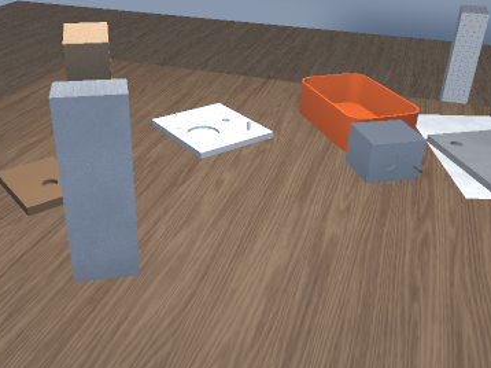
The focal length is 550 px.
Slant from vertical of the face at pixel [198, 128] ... 83 degrees
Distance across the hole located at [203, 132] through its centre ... 5.4 cm
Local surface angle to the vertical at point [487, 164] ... 90 degrees
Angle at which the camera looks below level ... 30 degrees
